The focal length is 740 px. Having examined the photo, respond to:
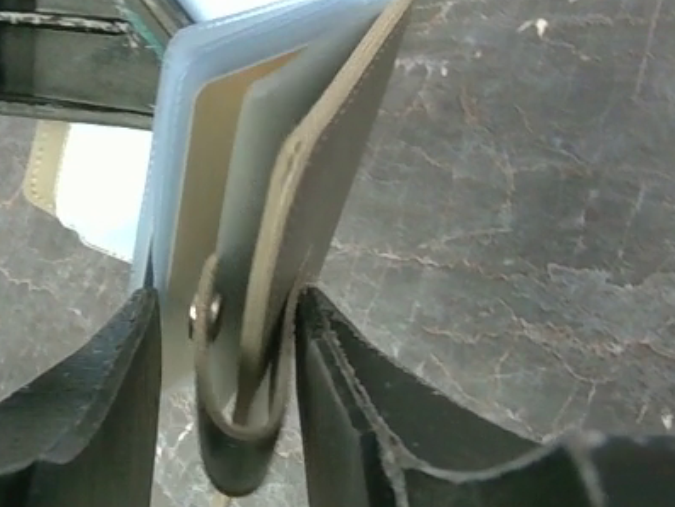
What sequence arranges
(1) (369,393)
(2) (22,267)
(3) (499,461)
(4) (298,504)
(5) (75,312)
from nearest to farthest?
1. (3) (499,461)
2. (1) (369,393)
3. (4) (298,504)
4. (5) (75,312)
5. (2) (22,267)

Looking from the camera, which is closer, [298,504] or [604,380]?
[604,380]

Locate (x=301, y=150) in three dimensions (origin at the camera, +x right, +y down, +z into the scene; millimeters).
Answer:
(-6, -17, 124)

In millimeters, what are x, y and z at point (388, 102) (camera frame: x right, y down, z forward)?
(22, -68, 334)

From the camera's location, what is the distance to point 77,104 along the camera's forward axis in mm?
178

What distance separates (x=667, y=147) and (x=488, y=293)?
0.075m

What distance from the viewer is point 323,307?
0.436 ft

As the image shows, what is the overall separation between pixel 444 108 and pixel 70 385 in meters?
0.250

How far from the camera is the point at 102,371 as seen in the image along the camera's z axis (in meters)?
0.096

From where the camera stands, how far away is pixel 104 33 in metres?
0.172

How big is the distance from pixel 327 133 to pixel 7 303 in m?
0.390

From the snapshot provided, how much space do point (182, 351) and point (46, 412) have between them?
0.192ft

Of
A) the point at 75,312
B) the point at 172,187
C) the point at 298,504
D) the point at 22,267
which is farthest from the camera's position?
the point at 22,267

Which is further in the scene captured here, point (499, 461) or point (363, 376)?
point (363, 376)

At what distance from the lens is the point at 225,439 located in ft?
0.435

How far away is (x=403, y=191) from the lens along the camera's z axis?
1.017 ft

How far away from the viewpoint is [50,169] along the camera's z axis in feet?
0.643

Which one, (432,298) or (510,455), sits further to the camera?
(432,298)

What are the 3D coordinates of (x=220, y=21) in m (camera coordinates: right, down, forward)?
(-0.020, -0.039, 0.120)

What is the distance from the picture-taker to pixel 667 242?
0.803 ft

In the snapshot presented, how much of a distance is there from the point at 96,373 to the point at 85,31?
11.0cm

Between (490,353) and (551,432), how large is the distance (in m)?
0.033

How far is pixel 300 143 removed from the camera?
12.5cm
